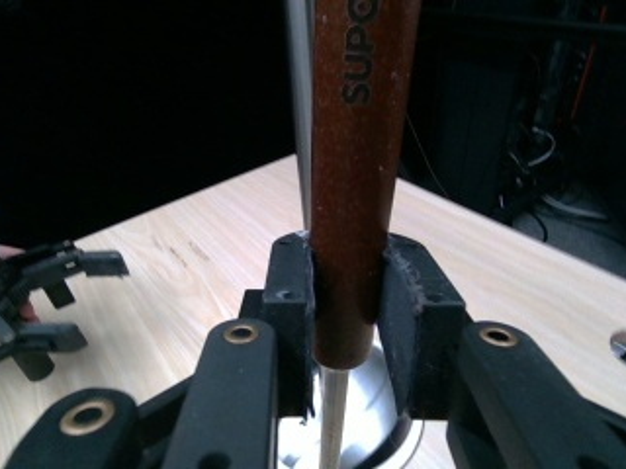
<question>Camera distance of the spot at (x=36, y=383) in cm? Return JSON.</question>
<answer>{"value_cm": 38.5}</answer>
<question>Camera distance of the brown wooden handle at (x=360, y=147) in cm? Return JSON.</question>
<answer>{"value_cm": 7.8}</answer>
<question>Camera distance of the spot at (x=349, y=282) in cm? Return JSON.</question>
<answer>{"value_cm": 9.2}</answer>
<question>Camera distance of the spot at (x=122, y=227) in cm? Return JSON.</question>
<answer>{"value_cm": 59.1}</answer>
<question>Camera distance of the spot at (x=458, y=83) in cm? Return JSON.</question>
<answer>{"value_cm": 142.2}</answer>
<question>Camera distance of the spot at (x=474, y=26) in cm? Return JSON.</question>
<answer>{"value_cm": 113.0}</answer>
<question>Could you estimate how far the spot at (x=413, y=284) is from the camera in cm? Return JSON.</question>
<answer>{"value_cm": 7.7}</answer>
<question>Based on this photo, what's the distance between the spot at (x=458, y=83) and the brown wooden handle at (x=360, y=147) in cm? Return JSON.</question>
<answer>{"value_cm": 150.7}</answer>
